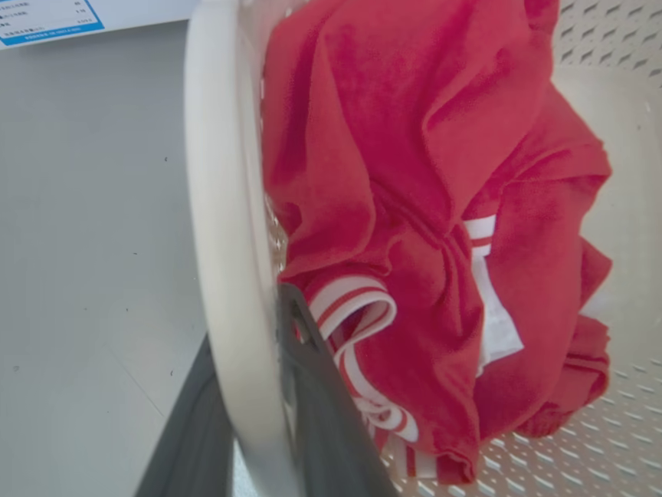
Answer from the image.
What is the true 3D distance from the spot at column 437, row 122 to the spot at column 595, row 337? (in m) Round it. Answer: 0.13 m.
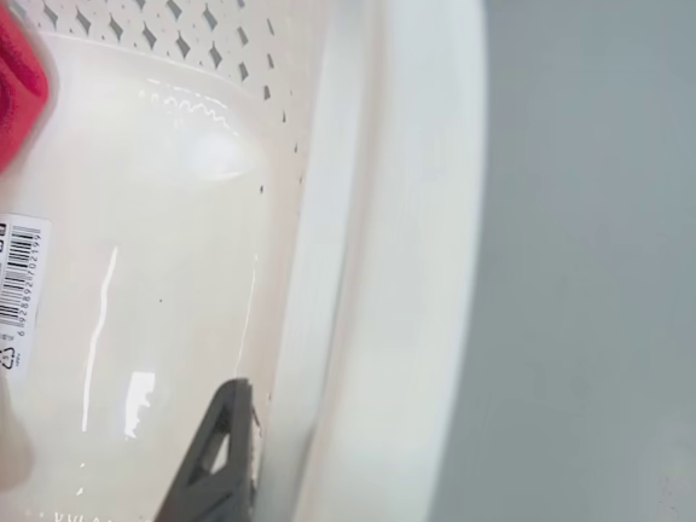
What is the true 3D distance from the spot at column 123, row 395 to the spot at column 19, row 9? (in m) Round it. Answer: 0.13 m.
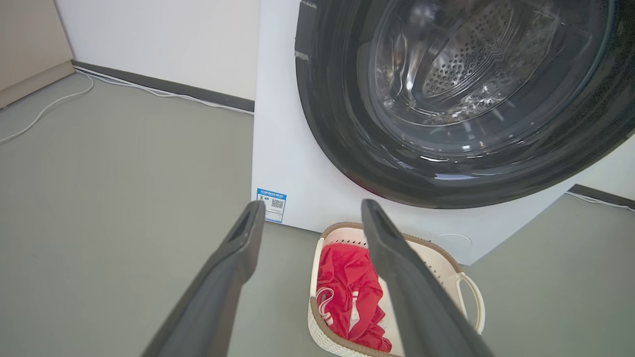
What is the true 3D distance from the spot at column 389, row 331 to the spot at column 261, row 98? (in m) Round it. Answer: 0.52 m.
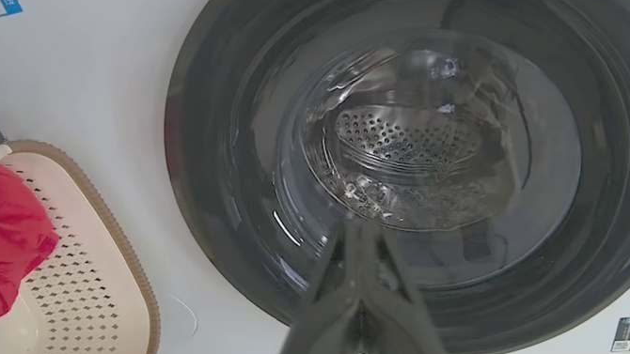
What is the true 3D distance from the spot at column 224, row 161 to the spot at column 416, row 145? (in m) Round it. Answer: 0.20 m.
